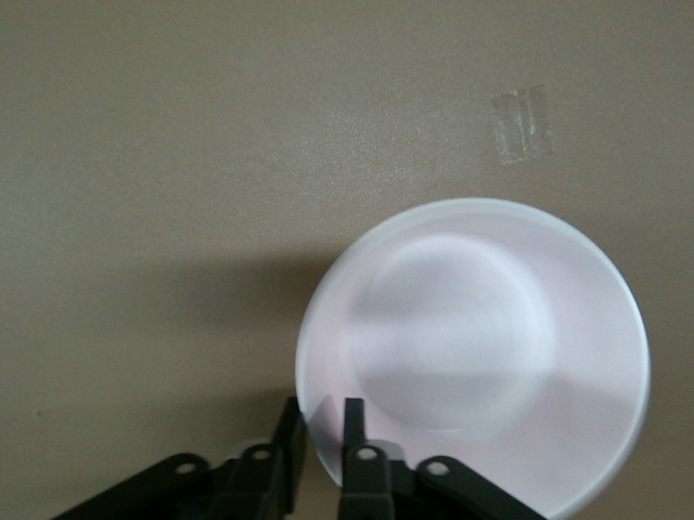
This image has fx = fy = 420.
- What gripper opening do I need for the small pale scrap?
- Roughly 0.022 m.
